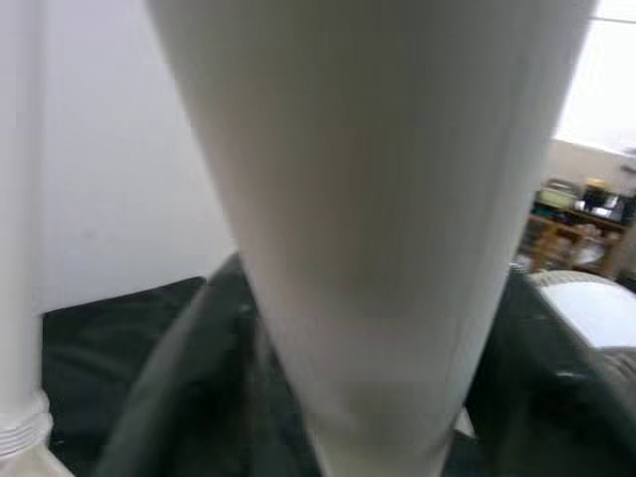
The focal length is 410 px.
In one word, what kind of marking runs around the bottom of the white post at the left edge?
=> Ridges
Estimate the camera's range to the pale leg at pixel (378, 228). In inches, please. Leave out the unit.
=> 2.0
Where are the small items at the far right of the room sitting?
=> On a wooden shelf unit
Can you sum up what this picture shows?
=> A large, pale tapered object fills the middle of the view, with a white post at the left, blurry dark shapes behind, and a cluttered wooden shelf in the background at the right.
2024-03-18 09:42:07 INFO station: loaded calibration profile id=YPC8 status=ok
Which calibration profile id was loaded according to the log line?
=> YPC8
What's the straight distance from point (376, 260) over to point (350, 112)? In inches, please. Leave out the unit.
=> 0.8
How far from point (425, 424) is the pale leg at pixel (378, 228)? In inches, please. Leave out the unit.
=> 1.4
